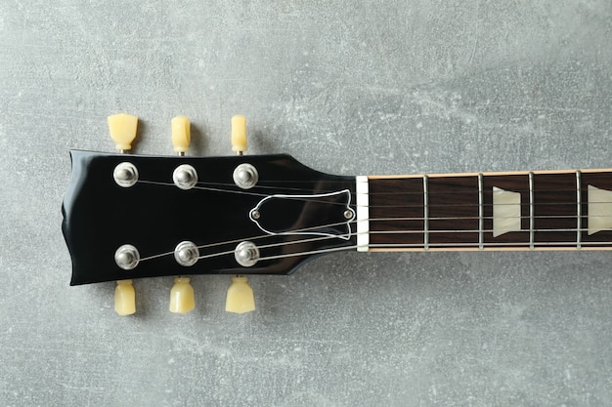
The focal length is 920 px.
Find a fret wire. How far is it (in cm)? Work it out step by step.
Position in the image: (578, 210)
Opposite edges: (578, 170), (579, 248)
Apparent span = √((579 − 578)² + (248 − 170)²) = 78 px
True span ≈ 4.7 cm
Depth = focal length × true span / apparent span = 920 × 4.7 / 78 = 55.4 cm
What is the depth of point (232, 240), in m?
0.54
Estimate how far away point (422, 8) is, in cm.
59.6
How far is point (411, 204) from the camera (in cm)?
54.6
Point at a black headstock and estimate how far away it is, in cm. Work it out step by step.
Position in the image: (202, 215)
Opposite edges: (65, 218), (355, 209)
Apparent span = √((355 − 65)² + (218 − 209)²) = 290 px
True span ≈ 17.1 cm
Depth = focal length × true span / apparent span = 920 × 17.1 / 290 = 54.2 cm
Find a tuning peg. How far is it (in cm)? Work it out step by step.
Position in the image: (122, 130)
Opposite edges: (121, 113), (123, 151)
Apparent span = √((123 − 121)² + (151 − 113)²) = 38 px
True span ≈ 2.4 cm
Depth = focal length × true span / apparent span = 920 × 2.4 / 38 = 58.1 cm
